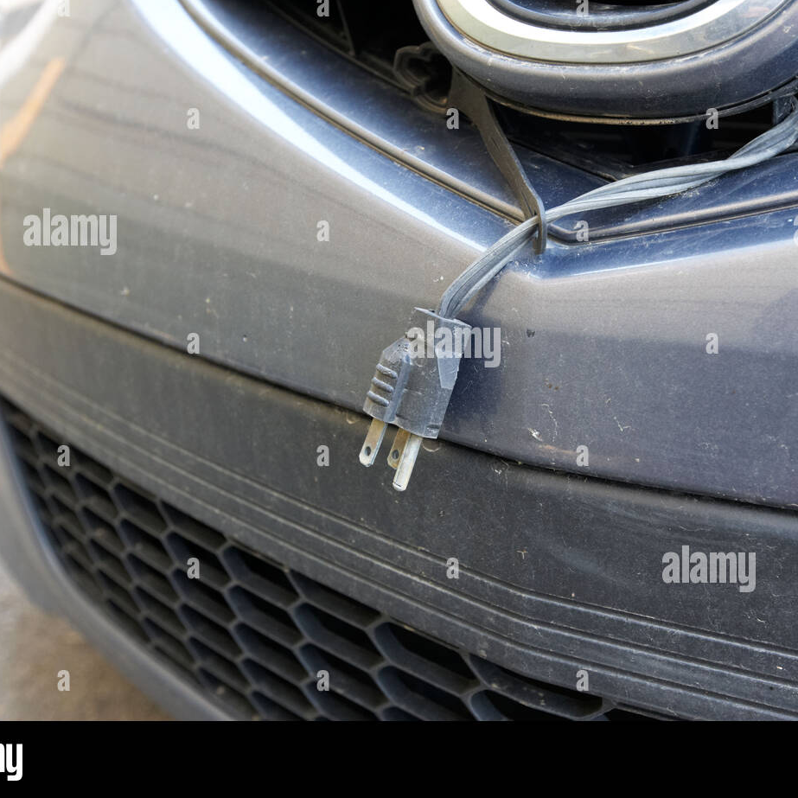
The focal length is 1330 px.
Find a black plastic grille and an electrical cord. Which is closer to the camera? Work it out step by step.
Black plastic grille: pixel (259, 614), depth ≈ 53.5 cm
Electrical cord: pixel (437, 360), depth ≈ 38.8 cm
Depths: 38.8 < 53.5
Closer: electrical cord
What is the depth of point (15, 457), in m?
0.634
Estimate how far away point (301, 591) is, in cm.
49.0
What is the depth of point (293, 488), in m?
0.457
